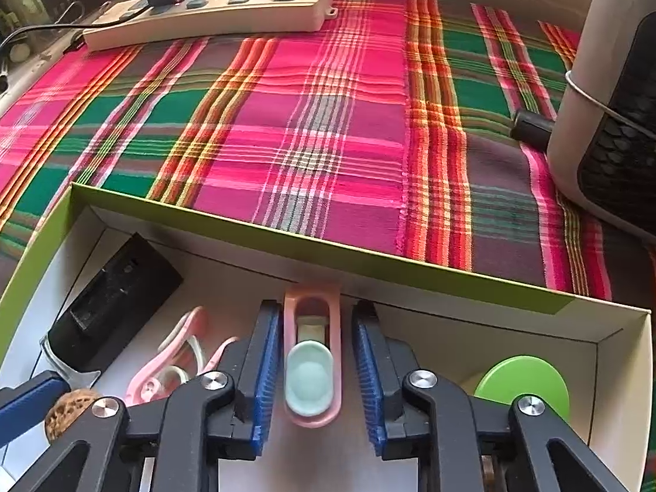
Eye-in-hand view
Operator: Moving the pink clip at (311, 353) so it sits at the plaid cloth at (366, 130): farther from the camera, or closer to the camera?
Robot: farther
Operator: Is the pink clip at (311, 353) too big across to fit between gripper fingers set to 4 cm? (Y/N)
Robot: N
Operator: In the displayed image, does the pink clip at (311, 353) lie down or up relative to the plaid cloth at (366, 130)?
Robot: down
